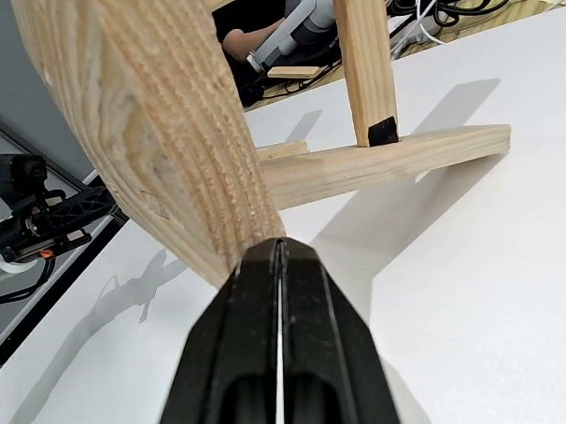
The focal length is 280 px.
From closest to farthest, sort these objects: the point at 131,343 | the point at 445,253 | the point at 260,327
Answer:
the point at 260,327 < the point at 445,253 < the point at 131,343

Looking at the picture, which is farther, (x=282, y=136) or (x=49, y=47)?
(x=282, y=136)

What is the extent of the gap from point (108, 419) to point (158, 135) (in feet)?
1.07

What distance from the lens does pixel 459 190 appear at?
0.22 metres

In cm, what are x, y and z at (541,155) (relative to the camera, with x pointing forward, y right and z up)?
(19.9, 17.7, 3.9)

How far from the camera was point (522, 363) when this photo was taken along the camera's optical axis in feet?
0.44

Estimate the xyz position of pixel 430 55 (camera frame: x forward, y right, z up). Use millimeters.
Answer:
(375, 187, 198)

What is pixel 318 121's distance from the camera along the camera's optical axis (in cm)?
43.5

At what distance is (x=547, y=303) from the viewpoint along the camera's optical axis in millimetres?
143

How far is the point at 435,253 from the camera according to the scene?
0.19 meters

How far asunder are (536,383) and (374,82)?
0.17 m

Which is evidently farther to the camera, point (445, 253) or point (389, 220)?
point (389, 220)

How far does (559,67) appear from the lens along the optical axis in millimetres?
240

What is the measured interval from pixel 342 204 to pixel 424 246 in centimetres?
9.4

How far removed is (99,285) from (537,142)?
2.064 ft

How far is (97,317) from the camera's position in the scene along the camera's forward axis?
43.3 centimetres

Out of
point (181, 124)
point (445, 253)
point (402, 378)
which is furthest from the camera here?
point (445, 253)

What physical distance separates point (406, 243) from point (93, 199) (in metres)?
0.28

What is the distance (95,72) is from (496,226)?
221 millimetres

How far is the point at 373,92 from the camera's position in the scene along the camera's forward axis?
16.3 centimetres

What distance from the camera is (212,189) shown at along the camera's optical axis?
0.09m

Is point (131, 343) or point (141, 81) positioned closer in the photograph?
point (141, 81)

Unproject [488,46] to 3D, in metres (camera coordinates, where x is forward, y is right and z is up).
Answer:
(0.318, 0.221, 0.179)
